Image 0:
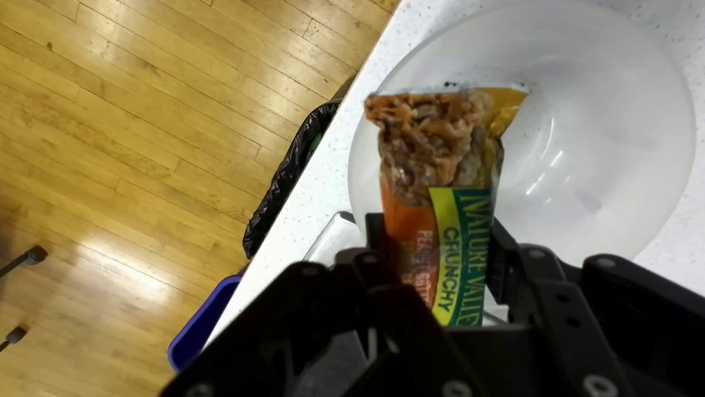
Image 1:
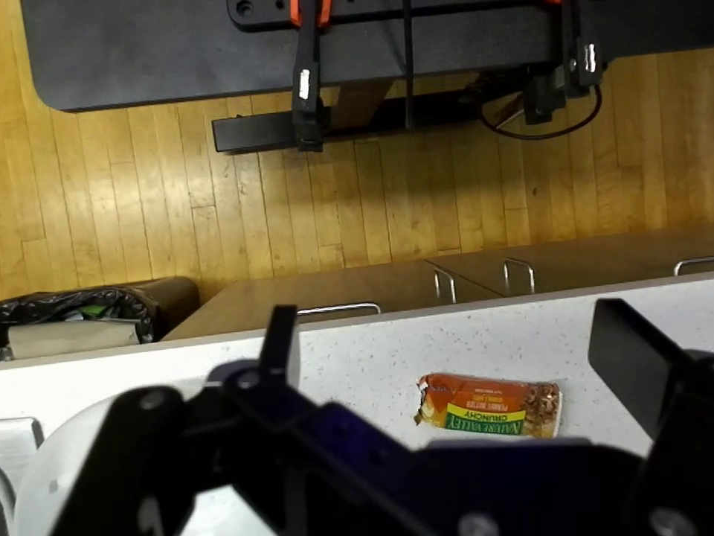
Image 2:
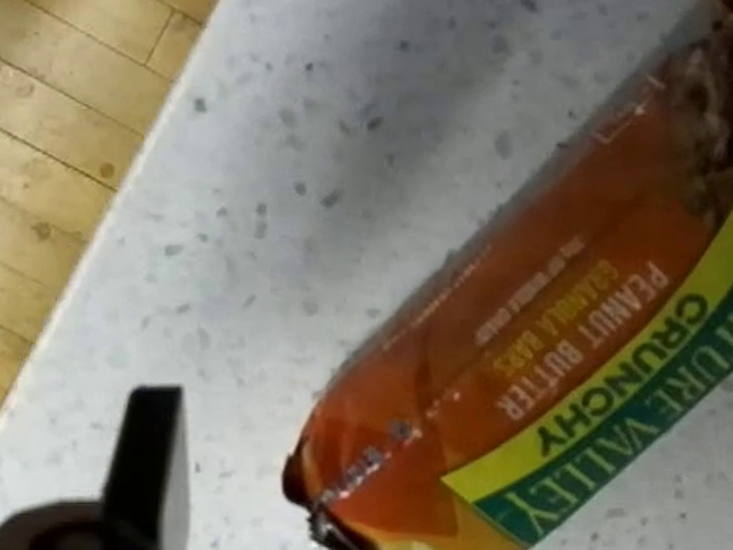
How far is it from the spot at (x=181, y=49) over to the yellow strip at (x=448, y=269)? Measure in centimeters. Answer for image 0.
120.1 centimetres
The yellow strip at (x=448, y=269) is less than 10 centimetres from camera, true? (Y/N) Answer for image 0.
N
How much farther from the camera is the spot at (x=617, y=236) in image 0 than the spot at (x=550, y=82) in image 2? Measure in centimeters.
12.7 centimetres
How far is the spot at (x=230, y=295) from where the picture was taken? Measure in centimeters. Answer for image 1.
102.8 centimetres
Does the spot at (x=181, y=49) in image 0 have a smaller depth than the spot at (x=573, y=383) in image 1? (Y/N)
N
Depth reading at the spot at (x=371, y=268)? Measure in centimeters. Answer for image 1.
126.9 centimetres
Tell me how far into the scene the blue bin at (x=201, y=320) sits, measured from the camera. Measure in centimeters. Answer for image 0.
94.5 centimetres
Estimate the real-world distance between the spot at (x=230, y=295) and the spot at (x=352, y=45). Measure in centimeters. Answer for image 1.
69.4 centimetres
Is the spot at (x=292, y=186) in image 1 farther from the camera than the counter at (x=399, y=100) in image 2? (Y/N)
Y
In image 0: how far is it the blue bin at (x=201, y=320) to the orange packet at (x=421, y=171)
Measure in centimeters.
94.2 centimetres
